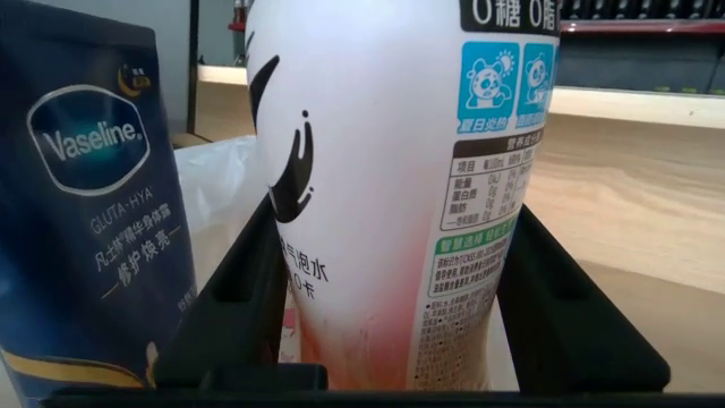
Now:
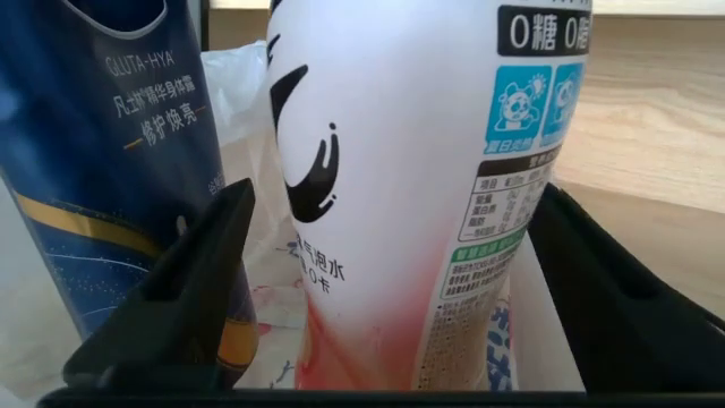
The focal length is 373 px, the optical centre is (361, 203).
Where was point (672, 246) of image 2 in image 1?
[633, 312]
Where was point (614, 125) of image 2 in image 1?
[572, 198]
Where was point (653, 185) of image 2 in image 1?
[611, 254]
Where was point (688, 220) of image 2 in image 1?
[645, 287]
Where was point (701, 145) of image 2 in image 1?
[649, 219]
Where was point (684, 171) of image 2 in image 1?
[637, 242]
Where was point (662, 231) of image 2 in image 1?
[623, 297]
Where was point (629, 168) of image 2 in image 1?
[588, 237]
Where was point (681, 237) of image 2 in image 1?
[640, 303]
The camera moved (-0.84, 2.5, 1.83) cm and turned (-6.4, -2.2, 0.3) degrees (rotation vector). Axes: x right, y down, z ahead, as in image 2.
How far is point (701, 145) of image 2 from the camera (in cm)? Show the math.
In image 1: (649, 219)
Lens distortion: small
Corrected for the turn = (649, 219) rotated by (6.4, 2.2, -0.3) degrees = (673, 176)
Disparity in y = 176 - 145 = 31 px
Pixels from centre = 176 - 203 = -27 px
Depth = (focal length × move down - pixels from centre × move ahead) / disparity = (373 × 2.5 - (-27) × 1.83) / 31 = (932.5 - (-49.41)) / 31 = 981.91 / 31 = 31.7 cm
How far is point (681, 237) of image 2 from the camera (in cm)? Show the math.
In image 1: (640, 303)
Lens distortion: small
Corrected for the turn = (640, 303) rotated by (6.4, 2.2, -0.3) degrees = (656, 260)
Disparity in x = 656 - 681 = -25 px
Pixels from centre = 656 - 361 = 295 px
Depth = (focal length × move right - pixels from centre × move ahead) / disparity = (373 × (-0.84) - 295 × 1.83) / (-25) = (-313.32 - 539.85) / (-25) = -853.17 / (-25) = 34.1 cm
